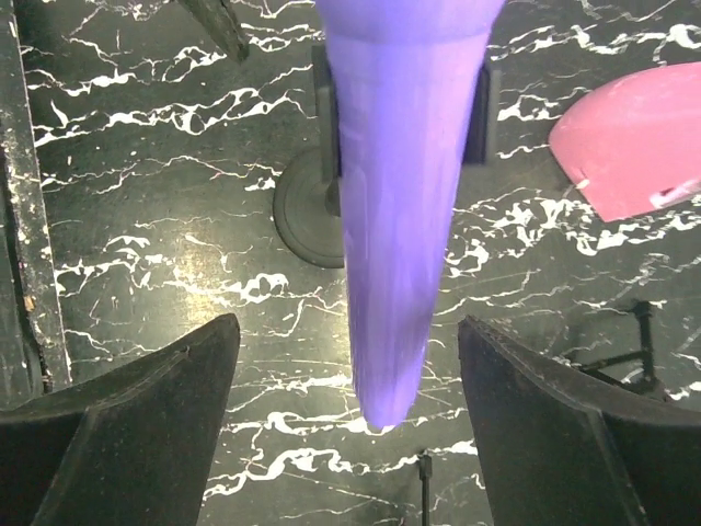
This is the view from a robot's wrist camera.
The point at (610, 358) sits 40 cm from the camera.
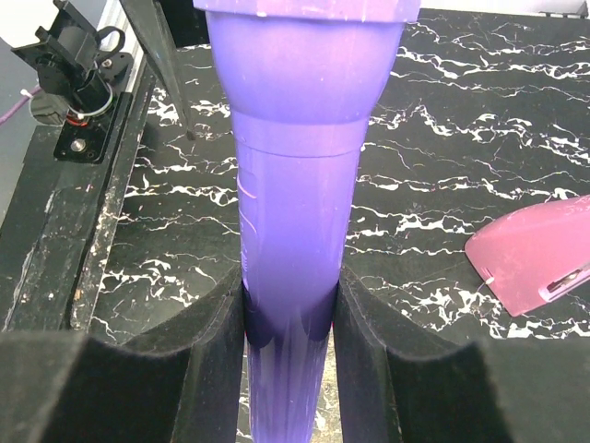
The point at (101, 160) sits 52 cm from the camera.
